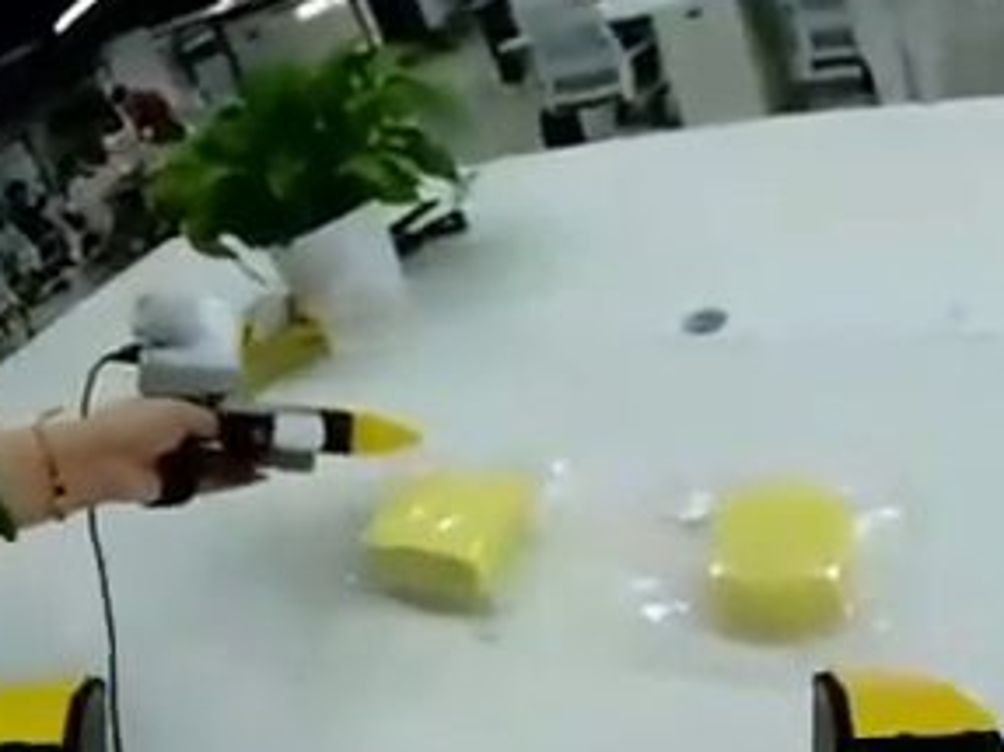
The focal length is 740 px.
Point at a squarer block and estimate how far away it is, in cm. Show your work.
Location: (453, 540)
Opposite edges: (365, 542), (526, 542)
Size in pixels = 526 - 365 = 161 px
Physical size ≈ 9.9 cm
Depth = focal length × physical size / size in pixels = 740 × 9.9 / 161 = 45.5 cm
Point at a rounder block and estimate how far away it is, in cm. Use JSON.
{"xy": [781, 554], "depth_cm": 32.7}
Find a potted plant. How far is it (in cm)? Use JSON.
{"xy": [295, 166], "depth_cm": 71.8}
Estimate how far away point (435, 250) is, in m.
1.029
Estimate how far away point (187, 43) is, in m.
5.139
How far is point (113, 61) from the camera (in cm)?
500.8
